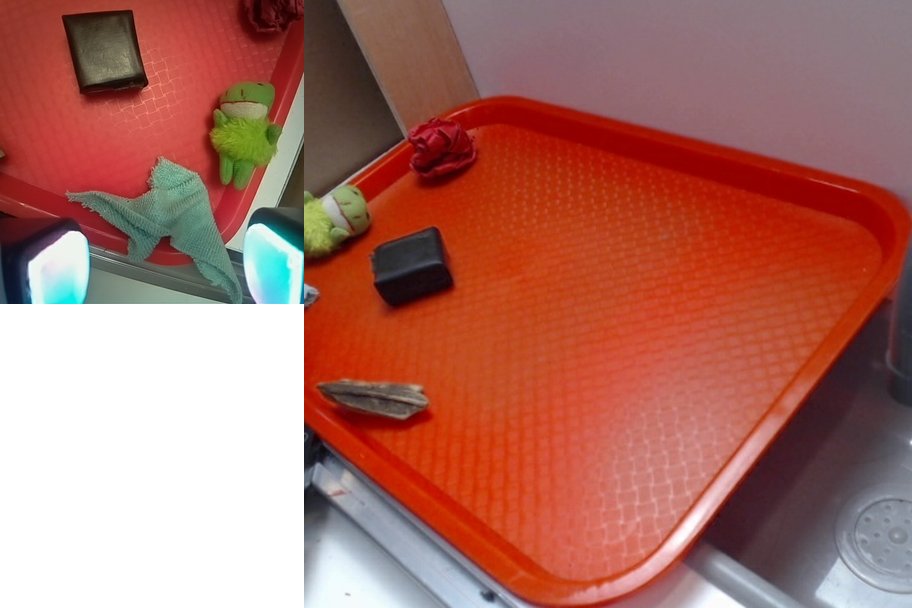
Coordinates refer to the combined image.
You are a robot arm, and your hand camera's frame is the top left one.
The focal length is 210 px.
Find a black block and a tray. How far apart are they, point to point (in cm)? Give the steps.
Black block: at (104, 50), depth: about 12.5 cm
Tray: at (42, 126), depth: about 14.6 cm
Gap across the image: about 6.6 cm
Depth gap = 14.6 - 12.5 = 2.1 cm
Distance = sqrt(gap across the image^2 + depth gap^2) = sqrt(6.6^2 + 2.1^2) = 6.9 cm
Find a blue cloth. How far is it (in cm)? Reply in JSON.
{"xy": [171, 212], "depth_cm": 15.5}
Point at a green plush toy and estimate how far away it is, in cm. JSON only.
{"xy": [246, 130], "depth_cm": 14.8}
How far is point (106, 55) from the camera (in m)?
0.125
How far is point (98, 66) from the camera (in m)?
0.125
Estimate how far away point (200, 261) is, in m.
0.156
